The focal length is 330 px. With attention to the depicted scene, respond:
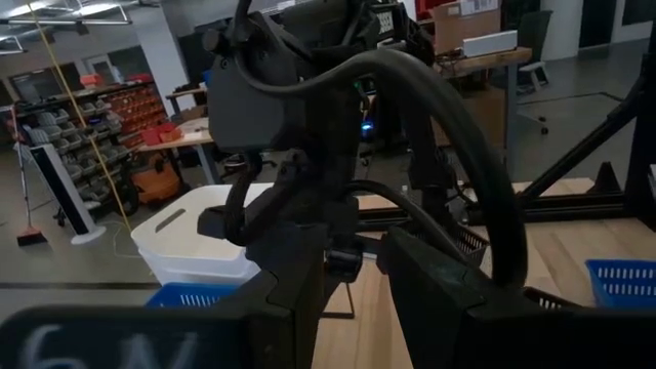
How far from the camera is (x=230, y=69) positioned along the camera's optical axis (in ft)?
0.62

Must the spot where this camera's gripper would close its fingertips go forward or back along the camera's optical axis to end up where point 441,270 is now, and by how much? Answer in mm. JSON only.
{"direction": "back", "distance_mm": 35}

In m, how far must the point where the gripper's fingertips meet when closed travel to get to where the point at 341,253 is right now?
0.15

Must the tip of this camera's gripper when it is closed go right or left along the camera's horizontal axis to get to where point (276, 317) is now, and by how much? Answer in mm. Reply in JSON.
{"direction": "left", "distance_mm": 19}

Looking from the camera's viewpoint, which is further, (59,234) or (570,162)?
(59,234)

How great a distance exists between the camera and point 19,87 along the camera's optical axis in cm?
404.9

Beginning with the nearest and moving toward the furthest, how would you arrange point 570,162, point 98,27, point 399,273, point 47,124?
point 399,273 → point 570,162 → point 47,124 → point 98,27

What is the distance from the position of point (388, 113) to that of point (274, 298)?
11.836ft

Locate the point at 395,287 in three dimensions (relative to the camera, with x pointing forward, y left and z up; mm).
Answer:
(97, -19, -29)

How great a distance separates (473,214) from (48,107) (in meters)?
4.19

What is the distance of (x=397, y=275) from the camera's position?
94 millimetres

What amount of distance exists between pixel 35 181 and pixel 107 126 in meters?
1.09

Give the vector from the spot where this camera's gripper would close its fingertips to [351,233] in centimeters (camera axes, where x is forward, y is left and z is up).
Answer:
(15.0, -0.6, -1.7)

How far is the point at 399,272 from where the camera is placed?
0.09 m

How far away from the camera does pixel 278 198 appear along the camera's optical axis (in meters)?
0.22

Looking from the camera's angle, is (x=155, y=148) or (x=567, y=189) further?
(x=155, y=148)

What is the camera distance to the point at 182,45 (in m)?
4.95

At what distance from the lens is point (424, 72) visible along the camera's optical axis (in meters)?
0.08

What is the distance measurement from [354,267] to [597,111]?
4.30m

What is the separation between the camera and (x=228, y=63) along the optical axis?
19.1cm

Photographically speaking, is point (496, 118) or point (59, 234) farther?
point (59, 234)

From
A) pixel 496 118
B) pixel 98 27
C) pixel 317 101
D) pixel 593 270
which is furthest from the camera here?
pixel 98 27

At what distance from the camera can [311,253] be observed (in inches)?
3.29

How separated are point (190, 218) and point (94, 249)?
10.167 feet

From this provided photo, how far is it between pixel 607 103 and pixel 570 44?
2071 mm

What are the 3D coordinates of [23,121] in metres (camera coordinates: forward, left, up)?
(3.271, 3.061, 0.658)

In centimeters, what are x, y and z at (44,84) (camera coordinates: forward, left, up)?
(414.9, 361.3, 130.2)
